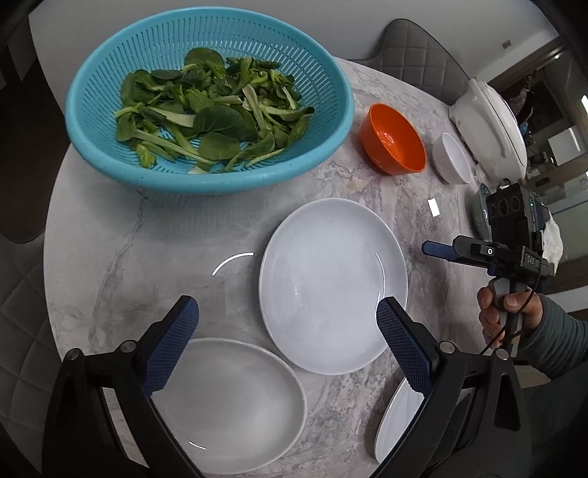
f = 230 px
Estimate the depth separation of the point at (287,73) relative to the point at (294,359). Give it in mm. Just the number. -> 34
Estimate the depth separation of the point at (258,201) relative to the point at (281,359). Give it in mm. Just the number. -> 38
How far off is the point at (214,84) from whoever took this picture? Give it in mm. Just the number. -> 201
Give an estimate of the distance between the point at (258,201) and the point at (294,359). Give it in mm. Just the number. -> 161
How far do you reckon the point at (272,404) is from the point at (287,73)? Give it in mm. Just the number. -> 377
